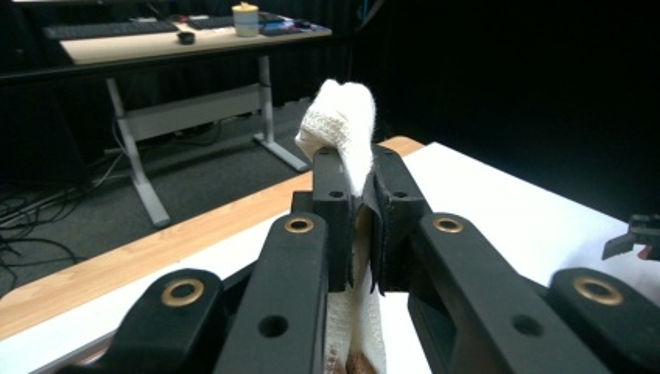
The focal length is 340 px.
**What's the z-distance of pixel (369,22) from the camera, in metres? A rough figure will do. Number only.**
1.48

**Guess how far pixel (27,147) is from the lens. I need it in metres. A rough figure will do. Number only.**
1.45

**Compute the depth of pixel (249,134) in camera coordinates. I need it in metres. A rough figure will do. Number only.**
2.31

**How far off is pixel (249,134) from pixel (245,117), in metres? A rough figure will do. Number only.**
0.29

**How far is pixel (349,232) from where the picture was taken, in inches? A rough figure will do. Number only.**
3

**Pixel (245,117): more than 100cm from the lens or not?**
yep

